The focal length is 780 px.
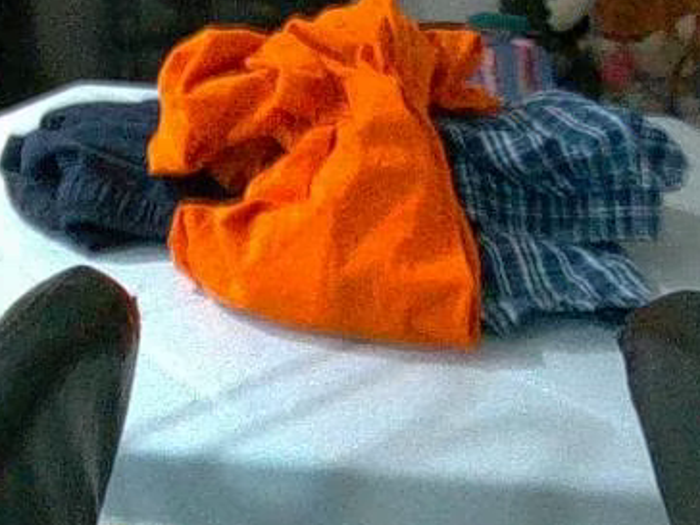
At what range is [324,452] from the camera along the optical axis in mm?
302

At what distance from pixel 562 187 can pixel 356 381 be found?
0.157 m

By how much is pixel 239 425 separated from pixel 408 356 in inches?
3.84

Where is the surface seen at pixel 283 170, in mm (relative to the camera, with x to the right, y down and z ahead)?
(-35, -47, 402)

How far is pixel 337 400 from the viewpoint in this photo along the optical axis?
33.7 centimetres

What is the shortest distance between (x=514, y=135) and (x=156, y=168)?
0.698ft

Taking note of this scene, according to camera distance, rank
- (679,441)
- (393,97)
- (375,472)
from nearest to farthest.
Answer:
(679,441), (375,472), (393,97)

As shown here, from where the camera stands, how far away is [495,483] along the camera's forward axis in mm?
290

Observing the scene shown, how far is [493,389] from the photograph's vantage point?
0.352 meters

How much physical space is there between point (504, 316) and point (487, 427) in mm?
68

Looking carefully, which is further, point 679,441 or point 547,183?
point 547,183

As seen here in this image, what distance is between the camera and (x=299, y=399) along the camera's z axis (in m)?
0.336

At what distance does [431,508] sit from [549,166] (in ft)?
0.679

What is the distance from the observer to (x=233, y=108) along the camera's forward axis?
451 mm

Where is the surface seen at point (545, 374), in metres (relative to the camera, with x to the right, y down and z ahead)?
(0.090, 0.052, 0.366)

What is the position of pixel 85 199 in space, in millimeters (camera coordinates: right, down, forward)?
(-158, -37, 460)

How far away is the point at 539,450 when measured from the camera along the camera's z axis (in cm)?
31.0

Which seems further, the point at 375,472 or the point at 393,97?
the point at 393,97

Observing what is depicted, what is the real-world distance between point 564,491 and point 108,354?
0.242m

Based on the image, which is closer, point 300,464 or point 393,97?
point 300,464

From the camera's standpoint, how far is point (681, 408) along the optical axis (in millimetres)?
89

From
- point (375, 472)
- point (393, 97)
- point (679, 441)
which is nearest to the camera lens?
point (679, 441)

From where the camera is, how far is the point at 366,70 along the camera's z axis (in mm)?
439
